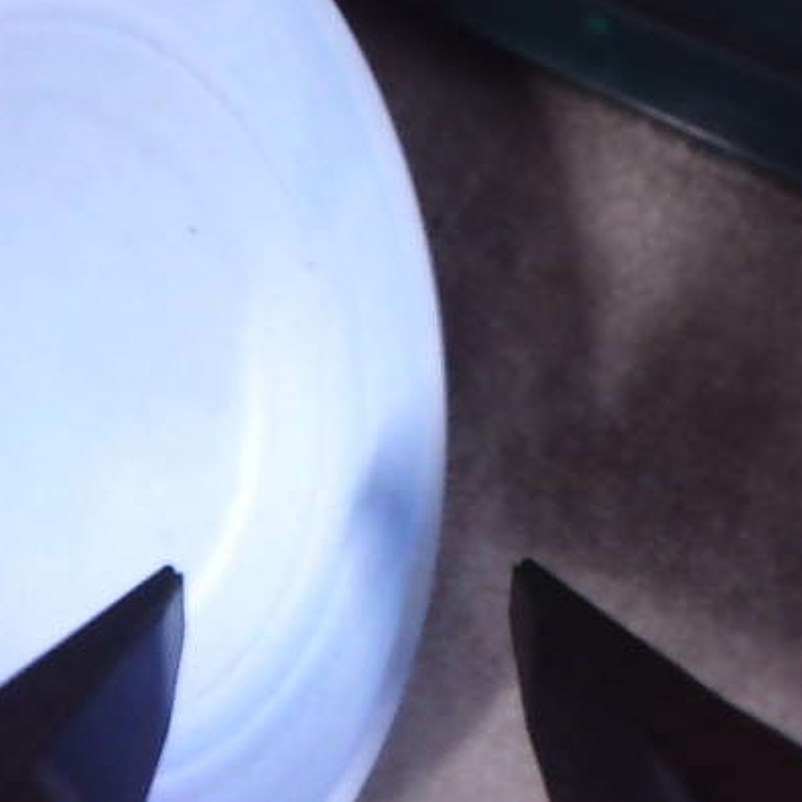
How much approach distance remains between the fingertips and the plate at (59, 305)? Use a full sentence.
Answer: For the fingertips to be even with the plate, the arm must advance 6.1 cm.
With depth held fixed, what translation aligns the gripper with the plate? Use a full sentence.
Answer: To center the plate on the tool axis, the gripper moves 5.4 cm left and 2.2 cm up.
